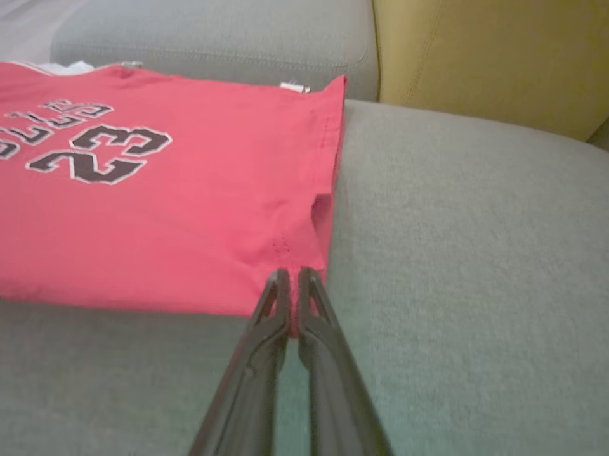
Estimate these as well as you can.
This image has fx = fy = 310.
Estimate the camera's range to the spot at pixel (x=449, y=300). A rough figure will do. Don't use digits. One hundred ninety-seven millimetres
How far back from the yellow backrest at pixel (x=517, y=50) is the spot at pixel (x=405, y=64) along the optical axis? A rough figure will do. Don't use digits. Seventy-two millimetres
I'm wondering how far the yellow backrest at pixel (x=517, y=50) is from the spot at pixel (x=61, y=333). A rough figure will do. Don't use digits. Five hundred twenty-two millimetres
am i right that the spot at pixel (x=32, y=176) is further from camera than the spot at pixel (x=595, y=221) No
